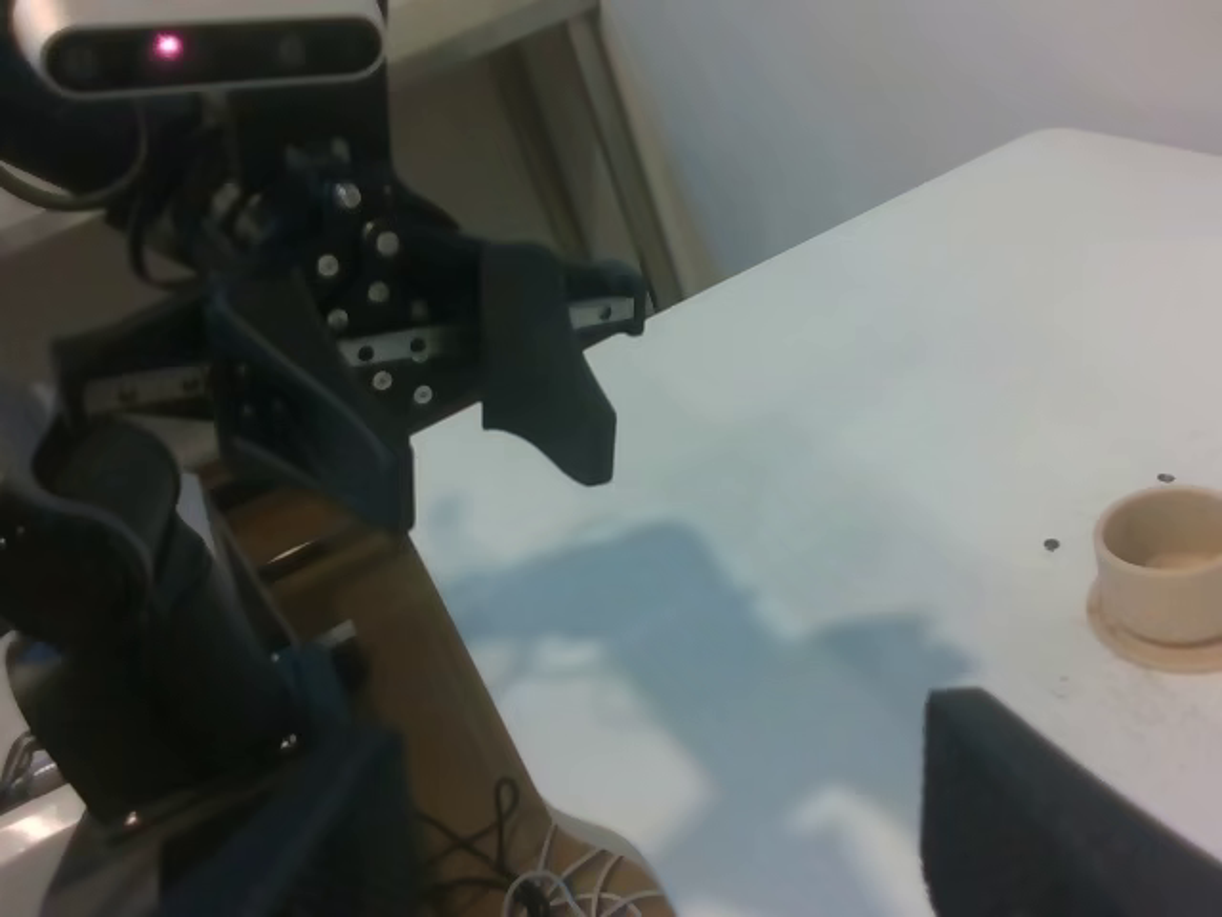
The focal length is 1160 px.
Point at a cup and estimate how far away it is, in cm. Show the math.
Pixel: (1163, 554)
Endpoints: (1154, 490), (1154, 663)
Size in the image = 663 − 490 = 173 px
Physical size ≈ 6.7 cm
Distance from the camera = focal length × physical size ÷ size in the image = 1160 × 6.7 ÷ 173 = 44.9 cm
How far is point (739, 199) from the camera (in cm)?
160.6
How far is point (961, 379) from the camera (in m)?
0.660
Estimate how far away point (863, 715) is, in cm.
47.6
